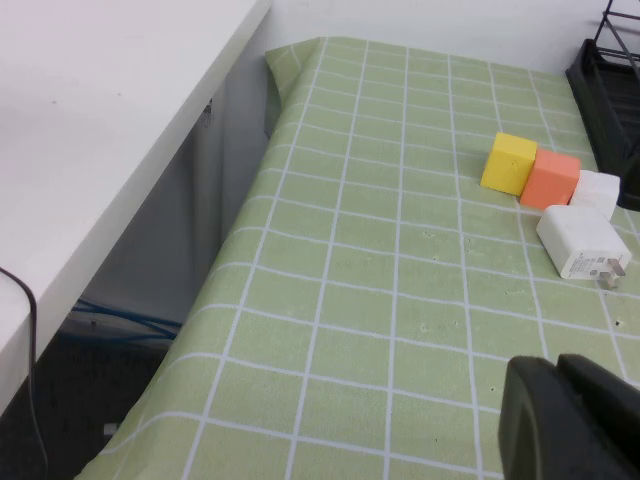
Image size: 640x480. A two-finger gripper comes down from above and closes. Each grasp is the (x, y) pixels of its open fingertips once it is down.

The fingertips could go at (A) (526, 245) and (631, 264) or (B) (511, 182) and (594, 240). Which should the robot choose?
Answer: A

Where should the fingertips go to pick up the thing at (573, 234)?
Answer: [[531, 219], [625, 287]]

